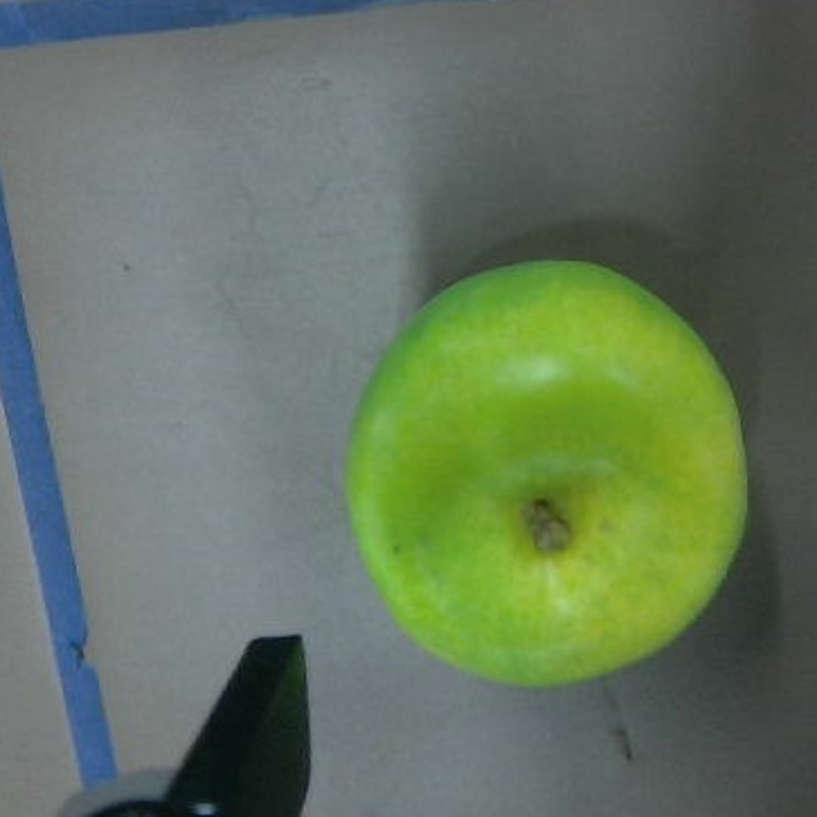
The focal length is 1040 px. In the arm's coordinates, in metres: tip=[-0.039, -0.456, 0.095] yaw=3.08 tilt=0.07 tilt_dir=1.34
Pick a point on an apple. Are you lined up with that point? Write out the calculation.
Apple: pixel (548, 458)
Spot straight below the gripper: (608, 568)
Gap right in the image ~ -0.011 m
Gap up in the image ~ 0.020 m
Image right, in the arm's axes = (cos(yaw), sin(yaw)) = (cos(3.08), sin(3.08)) = (-0.998, 0.062)
Image up, in the arm's axes = (-sin(yaw), cos(yaw)) = (-0.062, -0.998)
Move = gap right * image right + gap up * image up = -0.011 * (-0.998, 0.062) + 0.020 * (-0.062, -0.998) = (0.010, -0.021) m
Target = tip + move = (-0.039, -0.456) + (0.010, -0.021) = (-0.029, -0.477) m
Length of the move = sqrt(0.010**2 + (-0.021)**2) = 0.023 m
Lined up (within 0.02 m)? 0.023 >= 0.02, so no
